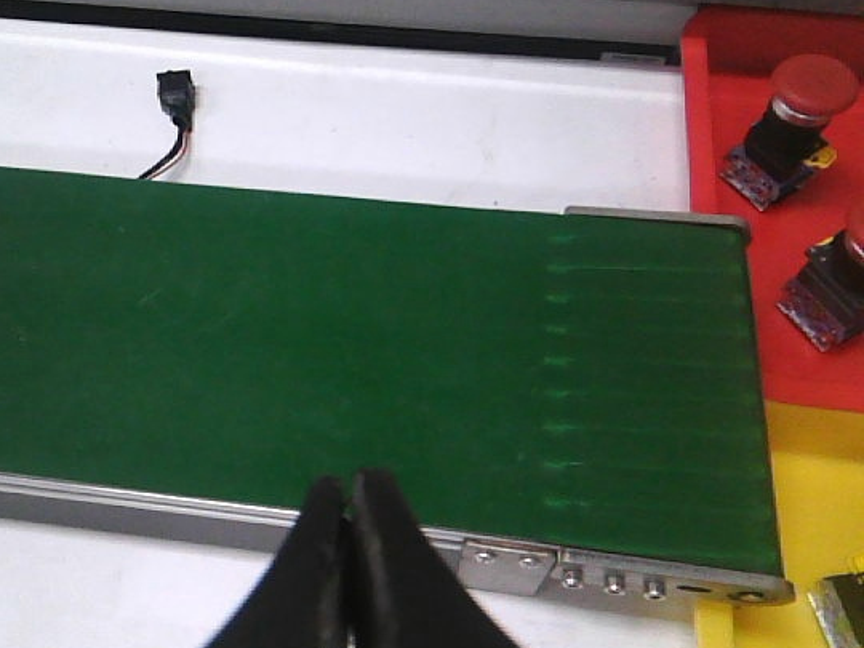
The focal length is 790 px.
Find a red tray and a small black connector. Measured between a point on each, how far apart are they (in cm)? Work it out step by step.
Red tray: pixel (733, 47), depth ≈ 45.6 cm
Small black connector: pixel (176, 90), depth ≈ 47.9 cm
Difference across the image ≈ 32.5 cm
Depth difference = 47.9 - 45.6 = 2.3 cm
Distance = √(difference across the image² + depth difference²) = √(32.5² + 2.3²) = 32.6 cm
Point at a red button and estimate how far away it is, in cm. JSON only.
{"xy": [816, 84], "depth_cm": 36.7}
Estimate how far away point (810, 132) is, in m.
0.38
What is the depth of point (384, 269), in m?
0.34
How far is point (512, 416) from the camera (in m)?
0.31
